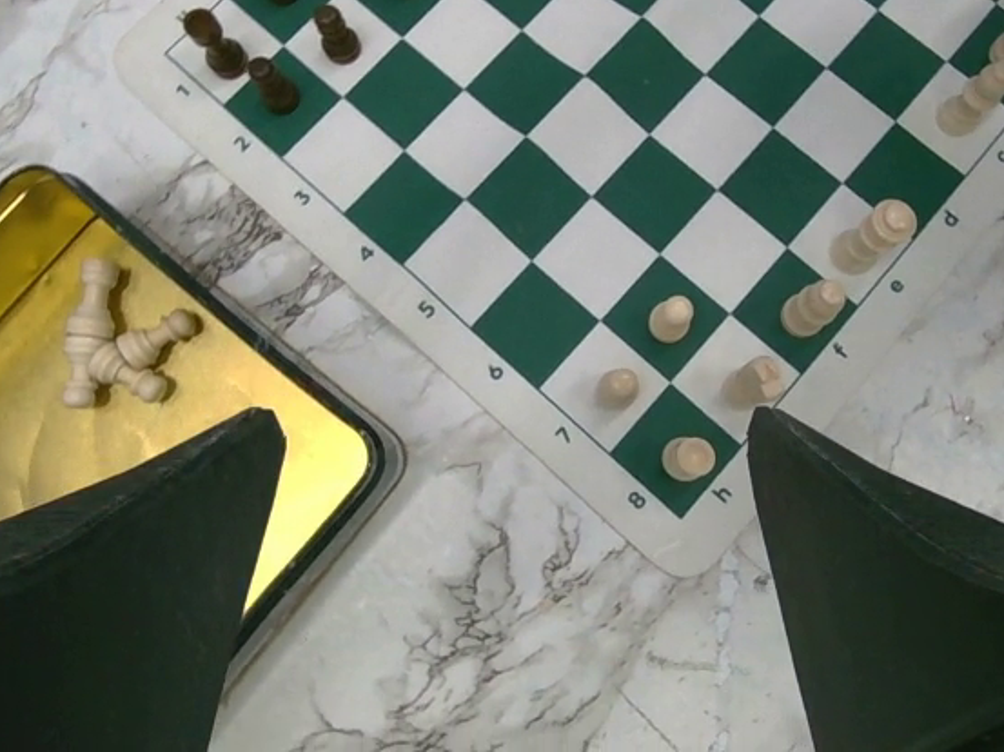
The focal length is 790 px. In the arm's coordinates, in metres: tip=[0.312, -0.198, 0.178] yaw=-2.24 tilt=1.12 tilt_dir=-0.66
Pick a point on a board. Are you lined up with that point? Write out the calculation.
Board: pixel (614, 124)
Where the gripper would land if lowered straight down: (537, 476)
Gap right in the picture: about 0.034 m
Gap up in the picture: about 0.144 m
Picture right, in the arm's axes = (cos(yaw), sin(yaw)) = (cos(-2.24), sin(-2.24)) = (-0.620, -0.784)
Picture up, in the arm's axes = (-sin(yaw), cos(yaw)) = (0.784, -0.620)
Move = gap right * picture right + gap up * picture up = 0.034 * (-0.620, -0.784) + 0.144 * (0.784, -0.620) = (0.092, -0.116) m
New position = tip + move = (0.312, -0.198) + (0.092, -0.116) = (0.404, -0.314) m
Length of the move = sqrt(0.092^2 + (-0.116)^2) = 0.148 m
Lined up (within 0.02 m)? 0.148 >= 0.02, so no
